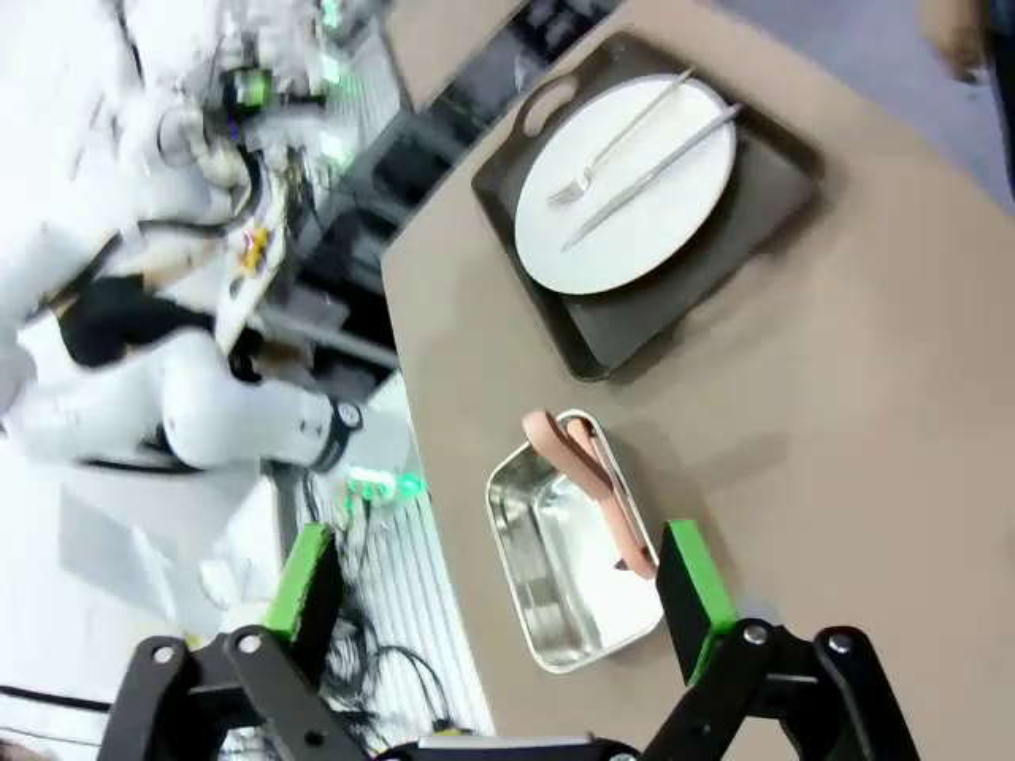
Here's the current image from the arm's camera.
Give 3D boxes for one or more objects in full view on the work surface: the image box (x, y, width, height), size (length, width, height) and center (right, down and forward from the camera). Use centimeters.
- metal container with handle: [485, 409, 178, 265], [17.8, 13.2, 9.4], [4.5, 11.7, 42.1] cm

